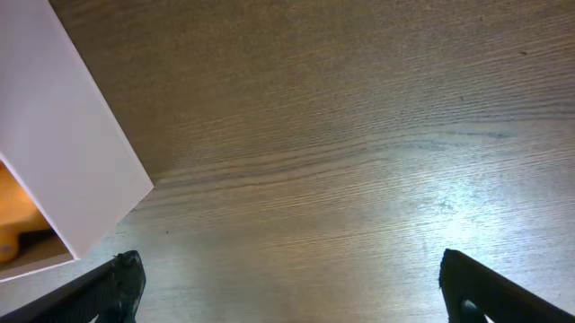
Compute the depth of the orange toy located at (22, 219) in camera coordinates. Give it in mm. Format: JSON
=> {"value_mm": 232}
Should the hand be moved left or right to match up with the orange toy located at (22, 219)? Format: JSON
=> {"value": "left"}
